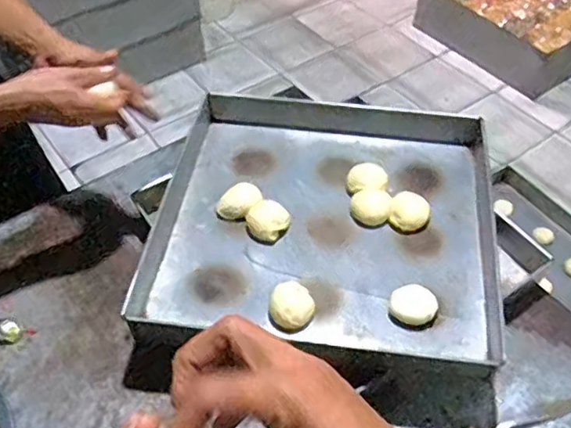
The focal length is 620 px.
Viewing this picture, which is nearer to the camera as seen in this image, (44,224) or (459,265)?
(459,265)

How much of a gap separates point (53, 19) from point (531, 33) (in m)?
1.748

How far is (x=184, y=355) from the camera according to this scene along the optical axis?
12.99 inches

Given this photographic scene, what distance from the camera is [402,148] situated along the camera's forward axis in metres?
1.000

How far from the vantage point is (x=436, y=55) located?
8.355 ft

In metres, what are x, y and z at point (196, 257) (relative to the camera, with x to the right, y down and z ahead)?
(-0.125, 0.061, 0.884)

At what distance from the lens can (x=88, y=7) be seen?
2.136 metres

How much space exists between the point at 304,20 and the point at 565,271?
1.656 meters

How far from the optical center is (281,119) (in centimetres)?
105.7

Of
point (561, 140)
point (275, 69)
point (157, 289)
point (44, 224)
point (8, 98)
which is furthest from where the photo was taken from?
point (275, 69)

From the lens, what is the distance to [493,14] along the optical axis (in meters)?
2.468

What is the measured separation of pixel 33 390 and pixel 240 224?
0.350 metres

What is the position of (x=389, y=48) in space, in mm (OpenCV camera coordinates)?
(459, -727, 2714)

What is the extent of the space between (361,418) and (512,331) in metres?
0.619

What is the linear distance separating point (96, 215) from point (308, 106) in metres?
0.390

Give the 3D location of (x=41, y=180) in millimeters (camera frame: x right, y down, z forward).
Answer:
(-436, -60, 1122)

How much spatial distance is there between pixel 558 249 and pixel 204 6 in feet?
5.742

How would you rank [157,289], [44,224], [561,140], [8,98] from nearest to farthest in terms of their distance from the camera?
1. [8,98]
2. [157,289]
3. [44,224]
4. [561,140]

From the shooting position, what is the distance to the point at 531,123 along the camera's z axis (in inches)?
90.60

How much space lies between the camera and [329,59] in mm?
2540

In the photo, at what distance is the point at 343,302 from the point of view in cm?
82.2

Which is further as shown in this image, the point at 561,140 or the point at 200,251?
the point at 561,140
